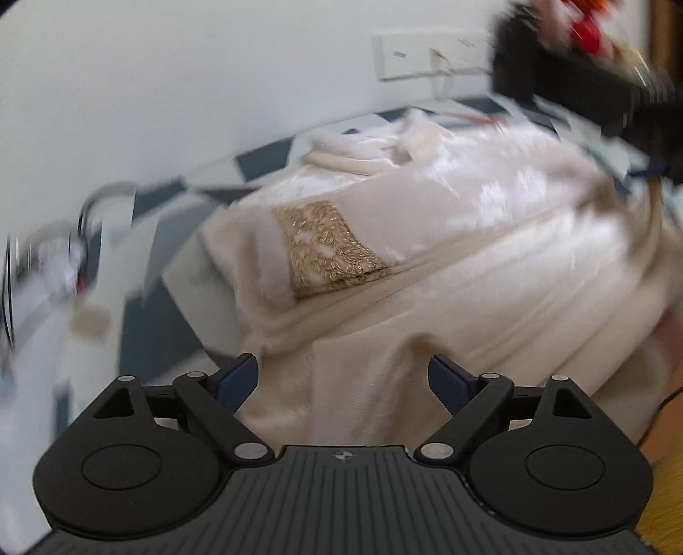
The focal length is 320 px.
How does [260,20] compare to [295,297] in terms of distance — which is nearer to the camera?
[295,297]

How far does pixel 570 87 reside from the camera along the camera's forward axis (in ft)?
1.564

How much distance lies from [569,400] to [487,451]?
0.137ft

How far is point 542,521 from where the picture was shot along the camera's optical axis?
0.036m

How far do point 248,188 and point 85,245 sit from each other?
0.301 meters

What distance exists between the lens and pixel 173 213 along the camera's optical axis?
404mm

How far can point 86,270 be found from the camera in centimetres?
36.8

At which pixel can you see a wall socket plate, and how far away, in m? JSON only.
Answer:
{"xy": [422, 58], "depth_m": 0.478}

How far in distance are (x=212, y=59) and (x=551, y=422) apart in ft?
1.757

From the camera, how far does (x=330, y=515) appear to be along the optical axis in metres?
0.045

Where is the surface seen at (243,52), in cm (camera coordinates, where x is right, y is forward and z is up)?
(-14.7, 37.3, 35.4)

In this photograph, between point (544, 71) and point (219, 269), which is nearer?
point (219, 269)

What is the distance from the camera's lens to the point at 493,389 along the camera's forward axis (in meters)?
0.088

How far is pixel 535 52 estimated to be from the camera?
0.439 m

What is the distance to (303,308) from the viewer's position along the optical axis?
0.826 feet

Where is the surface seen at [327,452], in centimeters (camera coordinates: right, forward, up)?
(-0.3, 6.2, -3.5)

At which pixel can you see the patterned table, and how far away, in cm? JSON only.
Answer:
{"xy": [141, 316], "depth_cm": 29.3}

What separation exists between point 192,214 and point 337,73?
330 mm

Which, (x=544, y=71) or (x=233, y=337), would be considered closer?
(x=233, y=337)

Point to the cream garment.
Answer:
[490, 264]

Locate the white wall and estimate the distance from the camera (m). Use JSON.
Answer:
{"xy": [192, 85], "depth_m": 0.375}
